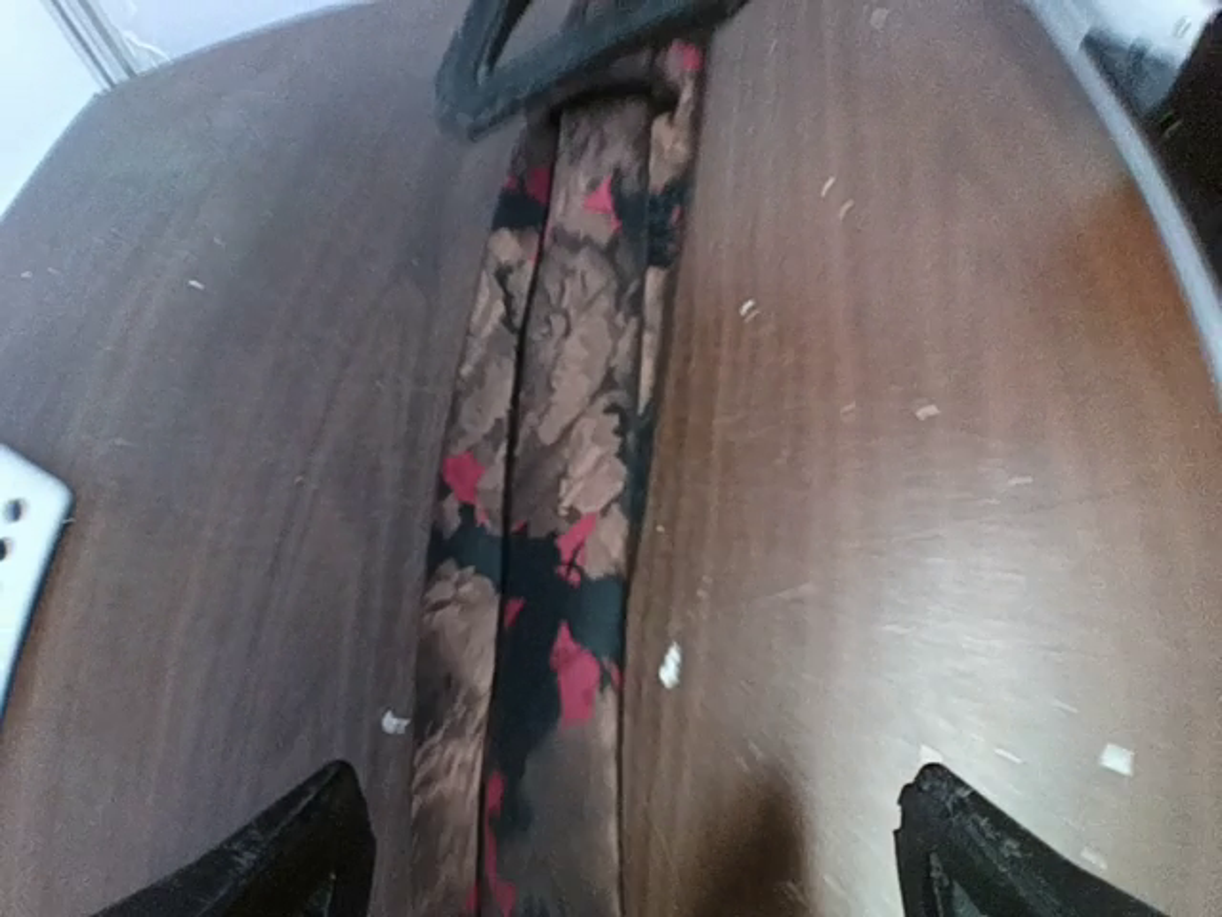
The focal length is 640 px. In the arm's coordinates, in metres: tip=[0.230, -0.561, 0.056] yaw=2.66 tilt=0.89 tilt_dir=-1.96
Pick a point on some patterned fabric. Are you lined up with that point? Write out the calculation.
Patterned fabric: pixel (548, 434)
Going straight down, the gripper lands at: (655, 799)
Error right in the image ≈ -0.026 m
Error up in the image ≈ 0.089 m
Image right, in the arm's axes = (cos(yaw), sin(yaw)) = (cos(2.66), sin(2.66)) = (-0.886, 0.463)
Image up, in the arm's axes = (-sin(yaw), cos(yaw)) = (-0.463, -0.886)
Move = error right × image right + error up × image up = -0.026 × (-0.886, 0.463) + 0.089 × (-0.463, -0.886) = (-0.018, -0.091) m
Target = tip + move = (0.230, -0.561) + (-0.018, -0.091) = (0.212, -0.652) m
Distance to move = √((-0.018)² + (-0.091)²) = 0.093 m
Lined up (within 0.02 m)? 0.093 ≥ 0.02, so no
